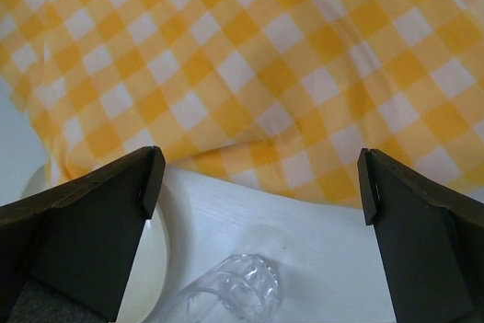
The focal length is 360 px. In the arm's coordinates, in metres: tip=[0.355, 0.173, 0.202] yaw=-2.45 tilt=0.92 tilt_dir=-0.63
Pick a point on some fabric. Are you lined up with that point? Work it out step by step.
Fabric: pixel (261, 34)
Spot straight below the gripper: (322, 135)
Gap right in the picture ≈ -0.047 m
Gap up in the picture ≈ 0.080 m
Picture right, in the arm's axes = (cos(yaw), sin(yaw)) = (cos(-2.45), sin(-2.45)) = (-0.770, -0.638)
Picture up, in the arm's axes = (-sin(yaw), cos(yaw)) = (0.638, -0.770)
Move = gap right × picture right + gap up × picture up = -0.047 × (-0.770, -0.638) + 0.080 × (0.638, -0.770) = (0.087, -0.032) m
Goal = tip + move = (0.355, 0.173) + (0.087, -0.032) = (0.442, 0.141) m
Distance to move = √(0.087² + (-0.032)²) = 0.093 m
Lined up (within 0.02 m)? 0.093 ≥ 0.02, so no
